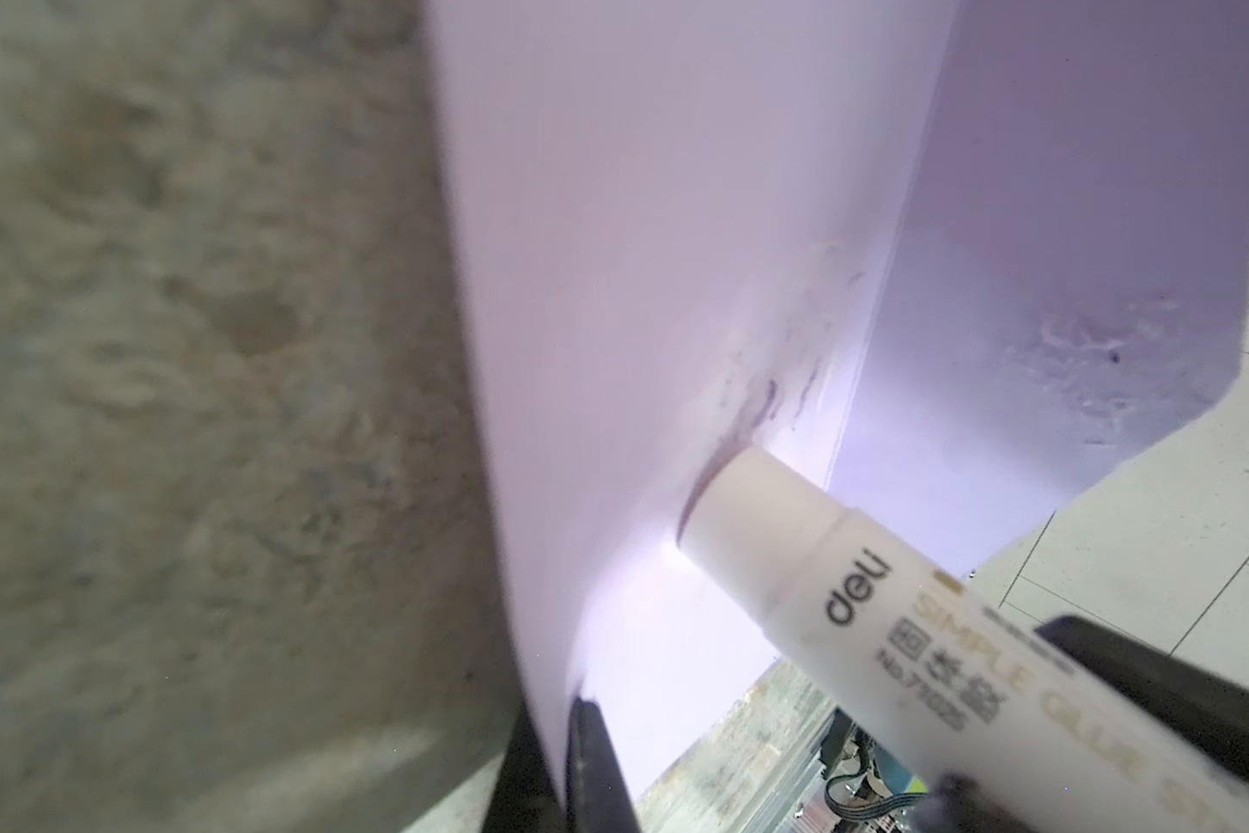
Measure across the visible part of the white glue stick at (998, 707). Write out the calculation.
Actual span ≈ 2.0 cm
Endpoints: (952, 774), (1045, 642)
Apparent span = √((1045 - 952)² + (774 - 642)²) = 161 px
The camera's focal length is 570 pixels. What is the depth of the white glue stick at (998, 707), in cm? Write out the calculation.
Distance from the camera = focal length · actual span / apparent span = 570 · 2.0 / 161 = 7.1 cm
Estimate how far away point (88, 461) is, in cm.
3.9
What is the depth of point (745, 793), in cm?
25.5
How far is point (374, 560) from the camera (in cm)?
5.9
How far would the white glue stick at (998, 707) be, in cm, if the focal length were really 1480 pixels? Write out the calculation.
Distance from the camera = focal length · actual span / apparent span = 1480 · 2.0 / 161 = 18.4 cm
